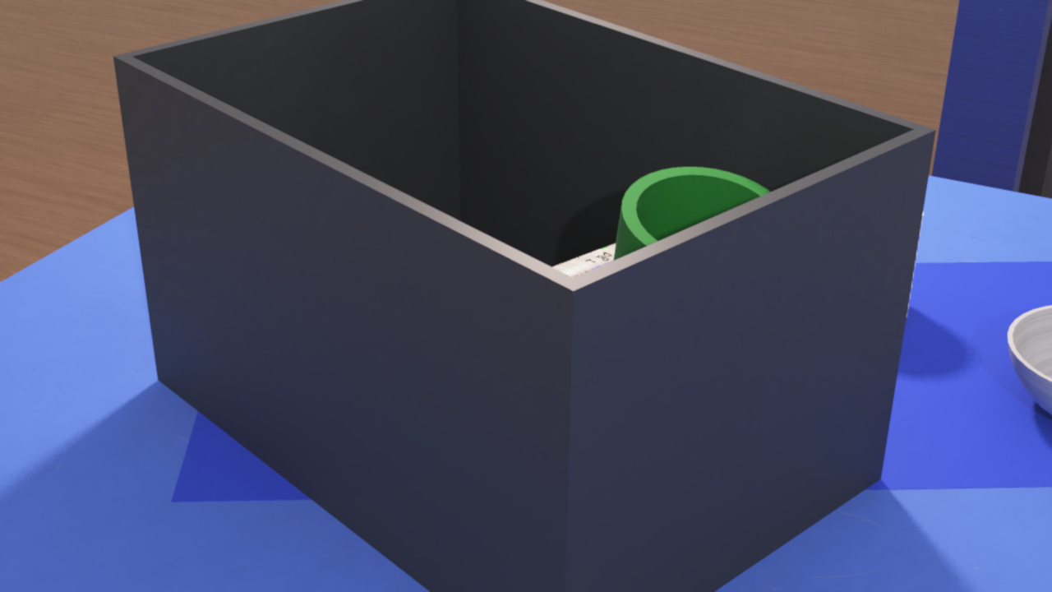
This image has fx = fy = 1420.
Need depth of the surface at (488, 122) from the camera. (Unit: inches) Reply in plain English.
That's 38.9 inches.

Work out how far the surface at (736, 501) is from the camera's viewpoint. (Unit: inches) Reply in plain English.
About 28.6 inches from the camera.

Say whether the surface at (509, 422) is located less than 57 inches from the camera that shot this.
Yes

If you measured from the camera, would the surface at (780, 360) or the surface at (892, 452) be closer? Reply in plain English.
It looks like the surface at (780, 360) is nearer.

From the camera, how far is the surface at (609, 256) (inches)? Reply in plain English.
It's roughly 31.3 inches from the lens.

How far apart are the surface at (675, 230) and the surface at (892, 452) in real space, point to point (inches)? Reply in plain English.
The distance is about 7.8 inches.

